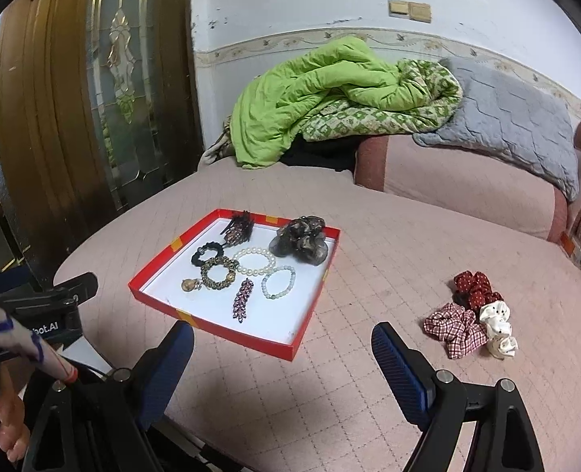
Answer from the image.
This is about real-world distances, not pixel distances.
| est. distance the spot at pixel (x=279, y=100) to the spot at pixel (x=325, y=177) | 32.0 cm |
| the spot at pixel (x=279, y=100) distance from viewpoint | 76.1 cm |
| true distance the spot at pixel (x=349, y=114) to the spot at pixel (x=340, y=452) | 80.7 cm |
